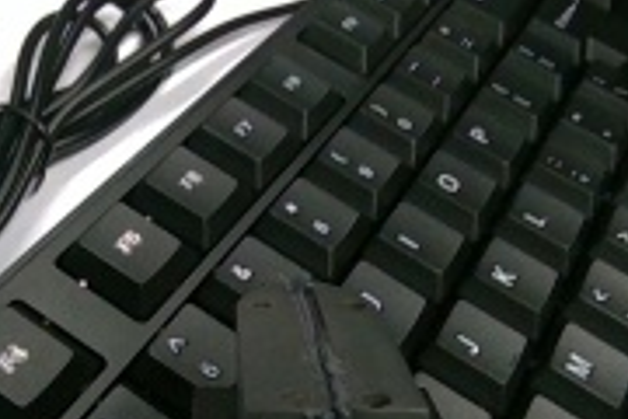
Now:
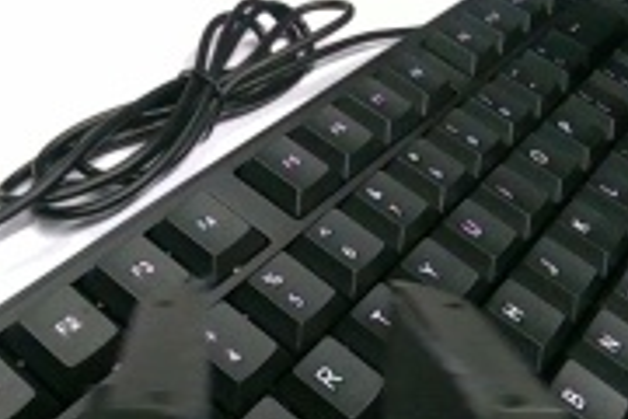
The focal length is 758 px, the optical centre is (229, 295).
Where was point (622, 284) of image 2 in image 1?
[558, 353]
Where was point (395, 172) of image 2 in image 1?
[268, 234]
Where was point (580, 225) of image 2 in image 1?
[504, 275]
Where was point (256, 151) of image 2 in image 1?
[83, 230]
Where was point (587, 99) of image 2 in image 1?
[502, 92]
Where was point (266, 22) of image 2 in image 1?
[109, 17]
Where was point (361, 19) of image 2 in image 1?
[224, 5]
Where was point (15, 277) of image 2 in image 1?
out of view
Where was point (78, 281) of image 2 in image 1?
out of view
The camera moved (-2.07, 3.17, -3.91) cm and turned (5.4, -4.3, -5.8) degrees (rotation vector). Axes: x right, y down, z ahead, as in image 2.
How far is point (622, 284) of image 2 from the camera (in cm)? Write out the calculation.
Match in image 1: (558, 353)
Lens distortion: small
Corrected for the turn = (558, 353) rotated by (-5.4, 4.3, 5.8) degrees = (621, 467)
Shift in y = 467 - 284 = 183 px
Pixels from centre = 467 - 295 = 172 px
Depth = (focal length × move down - pixels from centre × move ahead) / shift = (758 × 3.17 - 172 × (-3.91)) / 183 = (2402.86 - (-672.52)) / 183 = 3075.38 / 183 = 16.8 cm
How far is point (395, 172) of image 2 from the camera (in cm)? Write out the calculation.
Match in image 1: (268, 234)
Lens distortion: small
Corrected for the turn = (268, 234) rotated by (-5.4, 4.3, 5.8) degrees = (328, 312)
Shift in y = 312 - 172 = 140 px
Pixels from centre = 312 - 295 = 17 px
Depth = (focal length × move down - pixels from centre × move ahead) / shift = (758 × 3.17 - 17 × (-3.91)) / 140 = (2402.86 - (-66.47)) / 140 = 2469.33 / 140 = 17.6 cm
